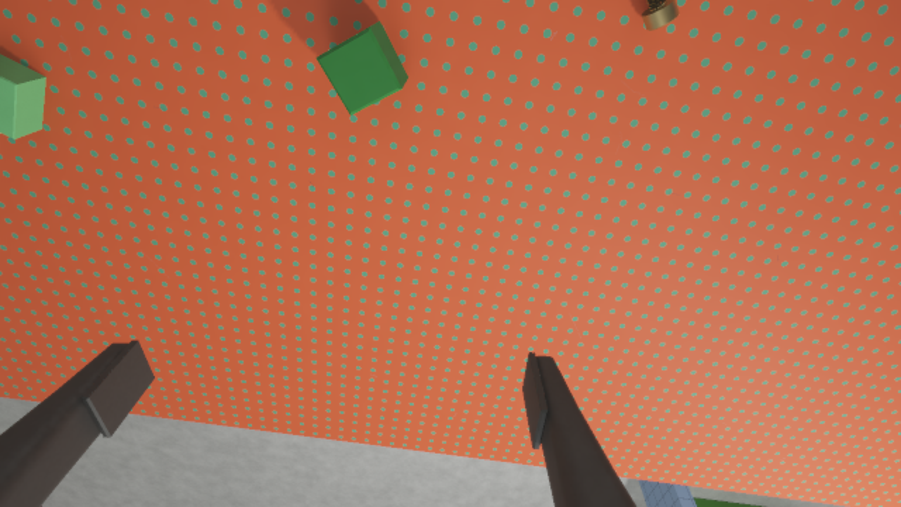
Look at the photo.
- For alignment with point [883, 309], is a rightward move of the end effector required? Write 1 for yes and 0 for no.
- 1
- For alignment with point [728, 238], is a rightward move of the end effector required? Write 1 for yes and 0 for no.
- 1
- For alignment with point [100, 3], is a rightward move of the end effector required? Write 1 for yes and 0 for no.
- 0
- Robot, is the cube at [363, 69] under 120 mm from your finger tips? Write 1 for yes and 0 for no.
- 0
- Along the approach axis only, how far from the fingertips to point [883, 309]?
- About 17.7 cm
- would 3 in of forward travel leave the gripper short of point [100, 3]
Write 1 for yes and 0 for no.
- 1
